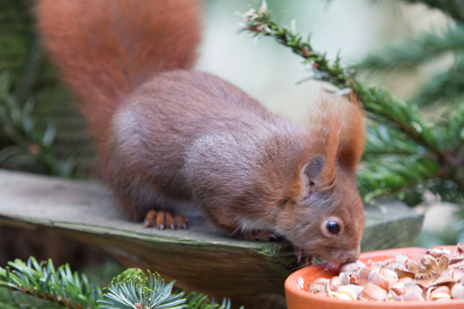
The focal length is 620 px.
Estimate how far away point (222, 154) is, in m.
0.542
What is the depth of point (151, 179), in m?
0.595
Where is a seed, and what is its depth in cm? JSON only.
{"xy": [374, 292], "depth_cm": 42.4}
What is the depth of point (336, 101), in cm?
50.2
